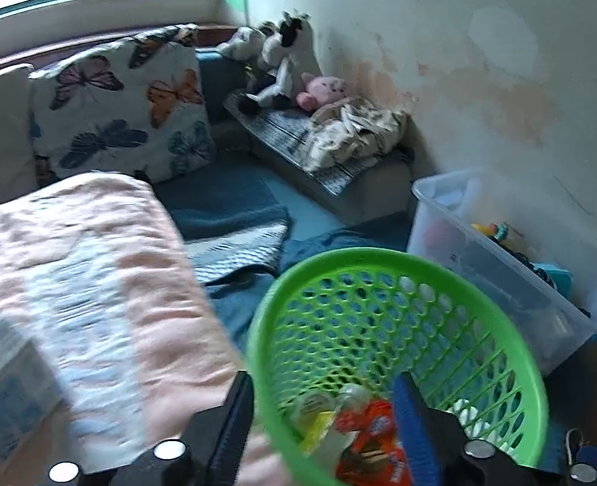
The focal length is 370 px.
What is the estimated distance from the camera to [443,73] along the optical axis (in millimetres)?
858

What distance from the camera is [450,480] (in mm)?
64

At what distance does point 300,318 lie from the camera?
35.8 cm

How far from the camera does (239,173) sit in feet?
3.84

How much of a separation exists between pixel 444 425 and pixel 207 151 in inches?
47.77

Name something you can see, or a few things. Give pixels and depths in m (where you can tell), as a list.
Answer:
- green mesh basket (501, 336)
- pink blanket (23, 252): 0.320 m

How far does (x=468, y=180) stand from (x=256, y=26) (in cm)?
120.2

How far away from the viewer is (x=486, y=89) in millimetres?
773

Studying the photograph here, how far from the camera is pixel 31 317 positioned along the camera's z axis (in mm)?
259

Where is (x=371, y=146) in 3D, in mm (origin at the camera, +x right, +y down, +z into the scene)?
(183, -250, 911)

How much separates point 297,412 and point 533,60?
0.86 metres

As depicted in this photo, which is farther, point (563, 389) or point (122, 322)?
point (563, 389)

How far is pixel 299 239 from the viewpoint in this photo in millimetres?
907

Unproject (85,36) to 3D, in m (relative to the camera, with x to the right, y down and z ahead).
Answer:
(-1.018, -1.020, 1.345)

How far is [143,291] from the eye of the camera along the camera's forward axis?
0.30m

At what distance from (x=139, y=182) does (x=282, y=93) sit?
0.77m

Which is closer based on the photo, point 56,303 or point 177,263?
point 56,303

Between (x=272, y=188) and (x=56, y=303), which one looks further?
(x=272, y=188)
